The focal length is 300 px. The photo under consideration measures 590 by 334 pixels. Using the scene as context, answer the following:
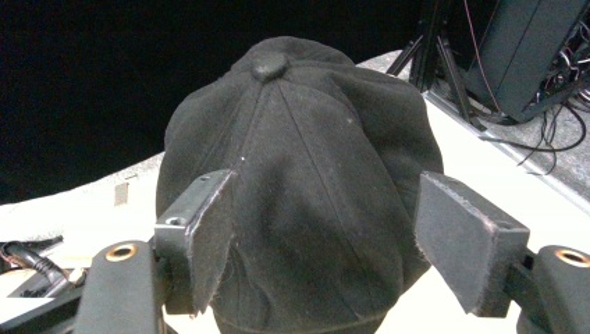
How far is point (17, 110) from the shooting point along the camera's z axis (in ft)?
2.73

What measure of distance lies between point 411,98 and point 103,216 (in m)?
0.46

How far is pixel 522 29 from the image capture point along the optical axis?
112.5cm

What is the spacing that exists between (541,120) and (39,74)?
1.93m

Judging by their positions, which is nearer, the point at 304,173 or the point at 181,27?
the point at 304,173

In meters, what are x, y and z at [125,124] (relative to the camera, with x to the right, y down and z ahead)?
(-0.562, -0.141, 1.004)

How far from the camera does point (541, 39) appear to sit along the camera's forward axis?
109.0 centimetres

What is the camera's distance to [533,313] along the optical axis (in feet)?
0.20

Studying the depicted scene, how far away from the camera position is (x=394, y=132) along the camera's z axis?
20.3 centimetres

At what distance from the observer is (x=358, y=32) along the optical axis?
4.200 feet

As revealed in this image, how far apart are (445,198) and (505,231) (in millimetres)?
20

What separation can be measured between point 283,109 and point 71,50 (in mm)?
931

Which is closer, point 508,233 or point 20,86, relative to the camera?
point 508,233

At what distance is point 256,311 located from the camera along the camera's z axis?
0.603 ft

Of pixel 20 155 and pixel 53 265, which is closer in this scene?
pixel 53 265

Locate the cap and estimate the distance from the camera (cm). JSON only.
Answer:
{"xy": [299, 152], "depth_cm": 15.8}

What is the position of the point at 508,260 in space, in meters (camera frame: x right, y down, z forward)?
(0.048, 0.021, 0.067)

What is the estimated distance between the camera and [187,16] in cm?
90.1
